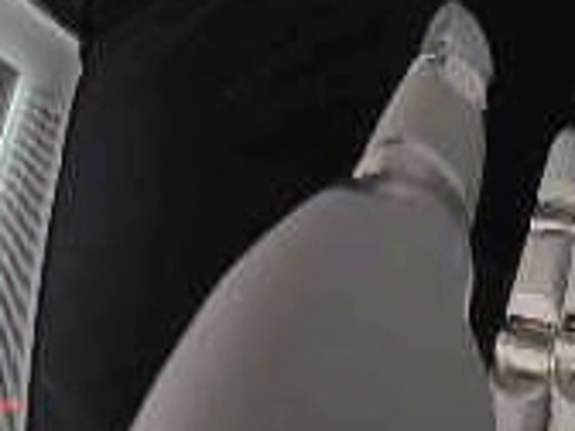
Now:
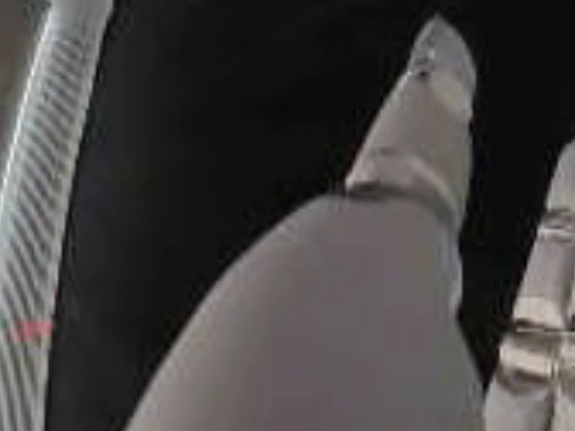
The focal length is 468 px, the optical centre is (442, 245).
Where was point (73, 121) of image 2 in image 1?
[44, 192]
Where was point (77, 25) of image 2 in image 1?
[46, 94]
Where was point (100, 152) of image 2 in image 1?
[71, 219]
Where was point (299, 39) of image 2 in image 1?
[256, 88]
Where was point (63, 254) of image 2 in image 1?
[36, 328]
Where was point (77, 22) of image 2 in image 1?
[45, 90]
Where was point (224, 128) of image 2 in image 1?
[185, 185]
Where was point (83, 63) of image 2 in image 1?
[53, 132]
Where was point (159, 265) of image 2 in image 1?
[127, 330]
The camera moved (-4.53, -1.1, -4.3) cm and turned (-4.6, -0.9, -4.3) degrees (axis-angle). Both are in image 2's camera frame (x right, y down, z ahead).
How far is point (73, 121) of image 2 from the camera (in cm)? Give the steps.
Same point in image 1: (44, 192)
Lens distortion: too large to triangulate
Estimated depth ≈ 131.9 cm
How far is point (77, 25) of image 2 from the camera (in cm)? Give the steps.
Same point in image 1: (46, 94)
Lens distortion: too large to triangulate
Estimated depth ≈ 136.1 cm
